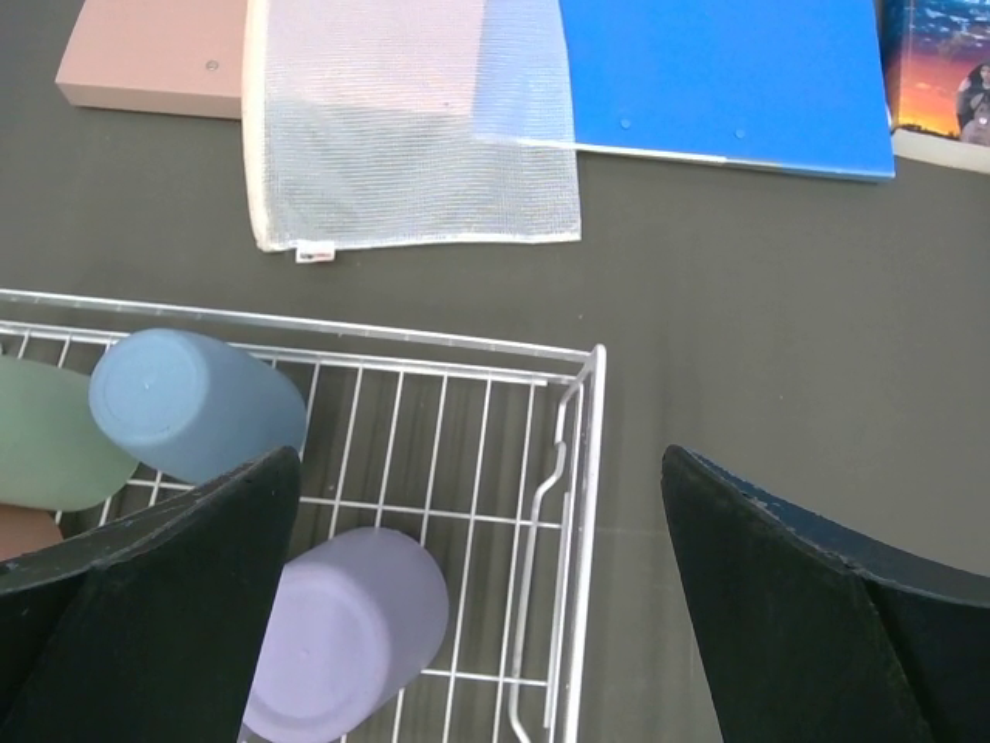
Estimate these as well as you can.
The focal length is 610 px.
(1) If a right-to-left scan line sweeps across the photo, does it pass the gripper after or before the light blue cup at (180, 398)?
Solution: before
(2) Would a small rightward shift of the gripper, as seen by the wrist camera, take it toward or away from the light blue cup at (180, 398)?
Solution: away from
